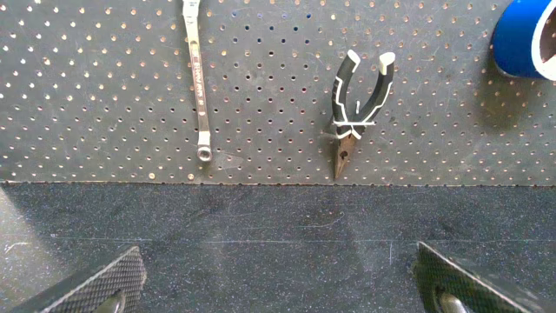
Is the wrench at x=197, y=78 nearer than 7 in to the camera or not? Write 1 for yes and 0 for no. 0
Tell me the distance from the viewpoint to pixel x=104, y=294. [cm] 8.2 cm
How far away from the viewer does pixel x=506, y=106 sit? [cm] 33.9 cm
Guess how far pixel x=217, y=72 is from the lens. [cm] 31.6 cm
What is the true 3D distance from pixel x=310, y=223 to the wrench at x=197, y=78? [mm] 205 mm
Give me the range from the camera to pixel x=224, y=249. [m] 0.288 m
